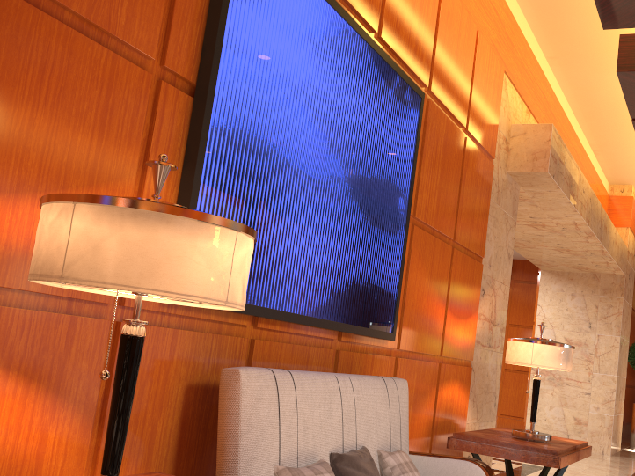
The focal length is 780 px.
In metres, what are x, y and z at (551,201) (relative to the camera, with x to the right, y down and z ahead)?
(2.29, -0.35, 7.57)

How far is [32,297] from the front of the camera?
2.20m

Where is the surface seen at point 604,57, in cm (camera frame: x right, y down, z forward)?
(281, -176, 752)

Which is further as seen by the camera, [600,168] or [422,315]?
[600,168]

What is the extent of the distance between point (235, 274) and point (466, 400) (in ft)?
15.0

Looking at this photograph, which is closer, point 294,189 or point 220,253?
point 220,253

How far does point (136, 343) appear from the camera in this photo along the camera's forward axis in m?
1.65

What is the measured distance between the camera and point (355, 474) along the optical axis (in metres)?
3.15

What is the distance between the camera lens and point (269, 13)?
10.0ft

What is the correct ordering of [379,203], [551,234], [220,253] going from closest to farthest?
[220,253] < [379,203] < [551,234]

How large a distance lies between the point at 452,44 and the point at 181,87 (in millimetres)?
2849

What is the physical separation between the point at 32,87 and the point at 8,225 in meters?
0.38

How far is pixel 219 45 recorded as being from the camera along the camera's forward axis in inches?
109

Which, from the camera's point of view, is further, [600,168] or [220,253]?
[600,168]

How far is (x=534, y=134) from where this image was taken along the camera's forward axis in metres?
6.61

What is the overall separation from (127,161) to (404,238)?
7.30ft

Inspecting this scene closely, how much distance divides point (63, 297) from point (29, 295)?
0.41 feet

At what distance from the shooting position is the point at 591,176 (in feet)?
34.5

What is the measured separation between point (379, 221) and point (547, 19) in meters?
3.79

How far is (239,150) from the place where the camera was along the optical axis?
2.92m

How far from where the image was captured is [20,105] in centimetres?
210

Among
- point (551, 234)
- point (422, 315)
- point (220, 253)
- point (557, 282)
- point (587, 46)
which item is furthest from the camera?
point (557, 282)

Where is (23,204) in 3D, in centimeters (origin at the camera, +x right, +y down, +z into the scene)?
(-79, -9, 213)
